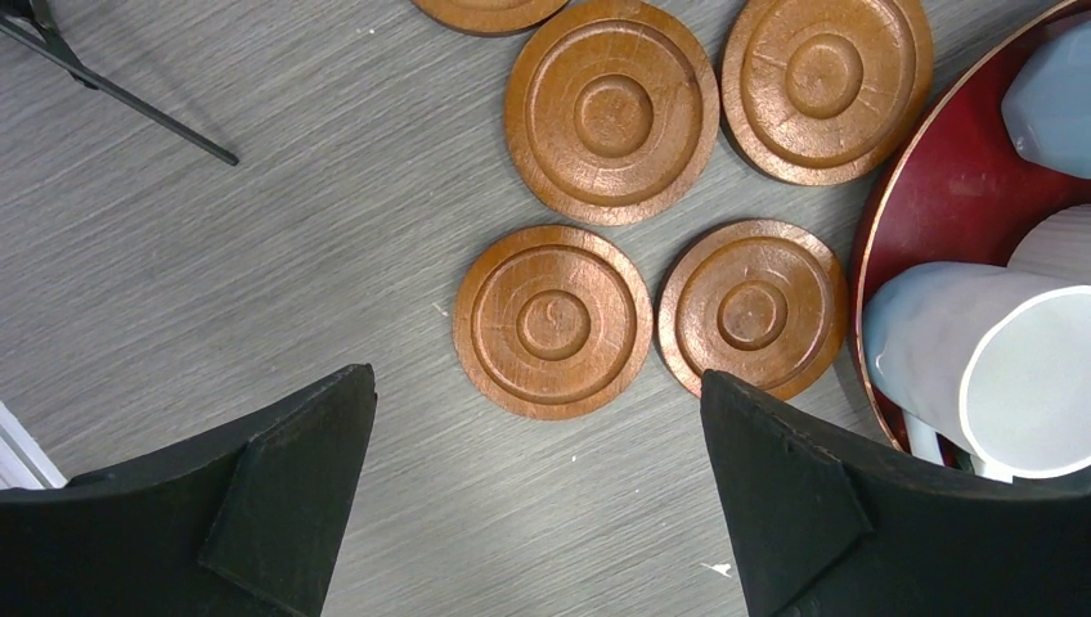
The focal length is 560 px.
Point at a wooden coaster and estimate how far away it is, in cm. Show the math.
Position in the image: (611, 108)
Opposite edges: (506, 112), (718, 112)
Size in pixels = 718 - 506 = 212 px
Real size ≈ 10.7 cm
Depth = focal length · real size / size in pixels = 560 · 10.7 / 212 = 28.3 cm
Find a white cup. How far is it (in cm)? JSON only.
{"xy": [975, 328], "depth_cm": 23.6}
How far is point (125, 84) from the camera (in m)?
0.273
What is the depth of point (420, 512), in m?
0.339
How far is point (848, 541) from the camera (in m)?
0.077
